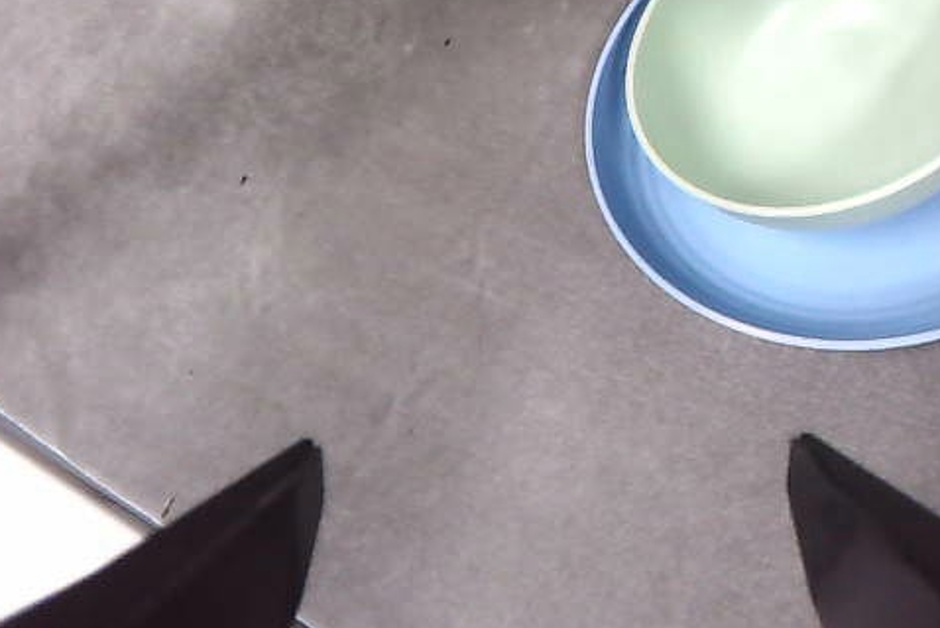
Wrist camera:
1. The gripper tips — how far from the blue plate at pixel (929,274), in cm?
23.2 cm
2. is the green bowl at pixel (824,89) on the gripper's right side
yes
3. By how much should the gripper move forward to bring its tips level with the green bowl, in cm?
24.0 cm
